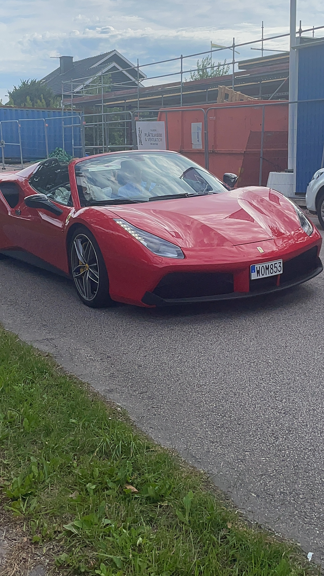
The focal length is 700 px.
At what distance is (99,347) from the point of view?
15.8ft

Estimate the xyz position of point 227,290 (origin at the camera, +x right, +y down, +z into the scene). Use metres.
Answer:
(0.49, 0.02, 5.24)

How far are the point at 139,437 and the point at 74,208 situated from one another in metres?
3.30

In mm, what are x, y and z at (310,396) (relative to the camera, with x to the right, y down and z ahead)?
(796, 576, 3785)

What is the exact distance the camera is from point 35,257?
6.93 meters

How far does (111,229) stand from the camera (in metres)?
5.48

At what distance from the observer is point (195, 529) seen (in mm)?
2423

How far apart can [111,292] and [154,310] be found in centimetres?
39

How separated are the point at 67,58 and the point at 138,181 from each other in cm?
5727

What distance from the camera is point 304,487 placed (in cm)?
283

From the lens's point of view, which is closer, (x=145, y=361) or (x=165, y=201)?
(x=145, y=361)

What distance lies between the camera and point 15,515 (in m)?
2.57

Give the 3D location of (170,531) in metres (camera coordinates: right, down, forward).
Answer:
(0.03, 0.82, 2.40)

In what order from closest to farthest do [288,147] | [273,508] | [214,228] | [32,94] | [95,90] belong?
[273,508], [214,228], [288,147], [95,90], [32,94]

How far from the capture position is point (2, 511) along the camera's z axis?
265 cm

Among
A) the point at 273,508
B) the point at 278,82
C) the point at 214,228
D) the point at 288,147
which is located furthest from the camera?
the point at 278,82

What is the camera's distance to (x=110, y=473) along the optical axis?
2821 mm

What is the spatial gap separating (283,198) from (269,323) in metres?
1.67

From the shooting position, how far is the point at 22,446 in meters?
3.11

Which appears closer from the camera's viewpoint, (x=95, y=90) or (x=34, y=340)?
(x=34, y=340)

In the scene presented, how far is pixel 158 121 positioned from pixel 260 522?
18483 millimetres

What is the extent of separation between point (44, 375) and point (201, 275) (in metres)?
1.60

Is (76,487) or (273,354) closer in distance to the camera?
(76,487)
